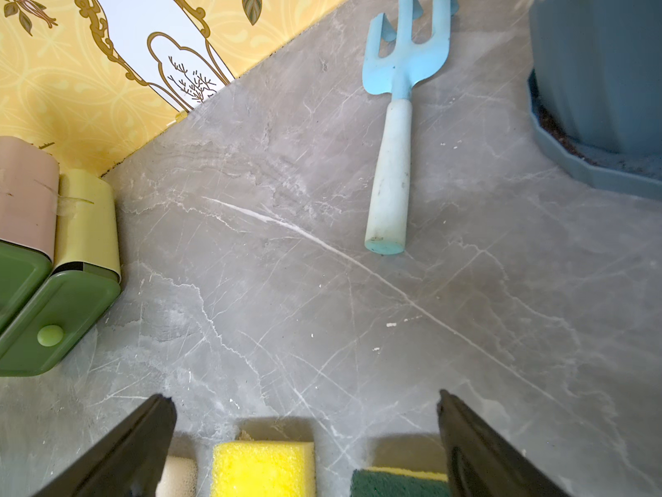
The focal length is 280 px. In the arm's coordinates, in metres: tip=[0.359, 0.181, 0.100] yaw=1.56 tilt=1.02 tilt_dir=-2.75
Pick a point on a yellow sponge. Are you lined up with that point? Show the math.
Yellow sponge: at (256, 468)
Spot straight below the gripper: (383, 403)
Offset right in the picture ≈ -0.081 m
Offset up in the picture ≈ -0.037 m
Picture right, in the arm's axes = (cos(yaw), sin(yaw)) = (cos(1.56), sin(1.56)) = (0.011, 1.000)
Picture up, in the arm's axes = (-sin(yaw), cos(yaw)) = (-1.000, 0.011)
Move = offset right × picture right + offset up × picture up = -0.081 × (0.011, 1.000) + (-0.037) × (-1.000, 0.011) = (0.036, -0.081) m
Target = tip + move = (0.359, 0.181) + (0.036, -0.081) = (0.395, 0.100) m
Distance to move = √(0.036² + (-0.081)²) = 0.089 m
Lined up (within 0.02 m)? 0.089 ≥ 0.02, so no
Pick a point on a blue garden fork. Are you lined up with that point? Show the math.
Blue garden fork: at (392, 75)
Spot straight below the gripper: (383, 403)
Offset right in the picture ≈ 0.042 m
Offset up in the picture ≈ 0.208 m
Picture right, in the arm's axes = (cos(yaw), sin(yaw)) = (cos(1.56), sin(1.56)) = (0.011, 1.000)
Picture up, in the arm's axes = (-sin(yaw), cos(yaw)) = (-1.000, 0.011)
Move = offset right × picture right + offset up × picture up = 0.042 × (0.011, 1.000) + 0.208 × (-1.000, 0.011) = (-0.208, 0.044) m
Target = tip + move = (0.359, 0.181) + (-0.208, 0.044) = (0.151, 0.225) m
Distance to move = √((-0.208)² + 0.044²) = 0.213 m
Lined up (within 0.02 m)? 0.213 ≥ 0.02, so no
